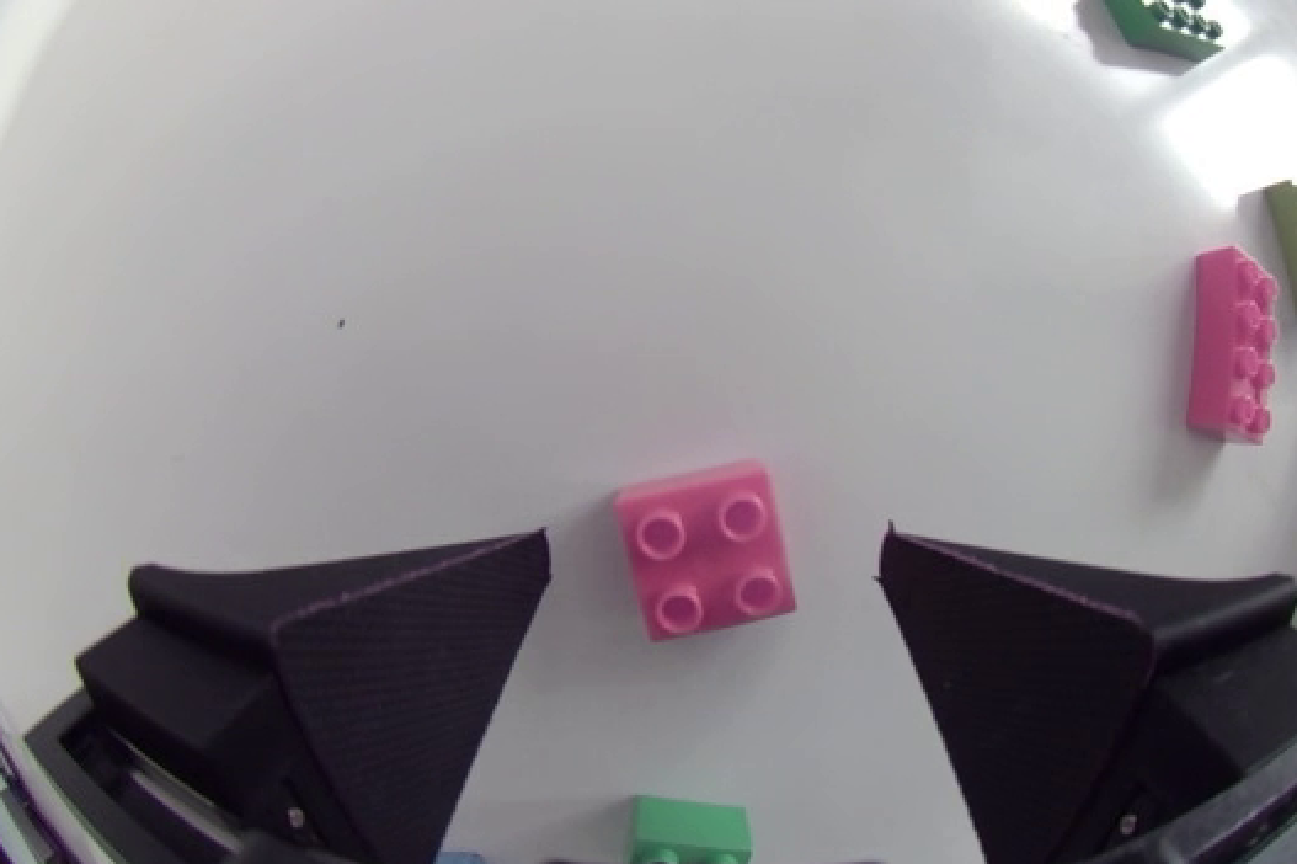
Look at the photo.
Question: So if the green brick seen at (690, 835) were to go to where the small pink brick seen at (700, 520) is, what's that move in the camera's left/right, up/down and forward/back?
Answer: 0.003m right / 0.089m up / 0.006m back

Question: Is the small pink brick seen at (700, 520) narrow enough to be grasped by fingers that can open only to 0.06m? Write 1 for yes and 0 for no.
Answer: 1

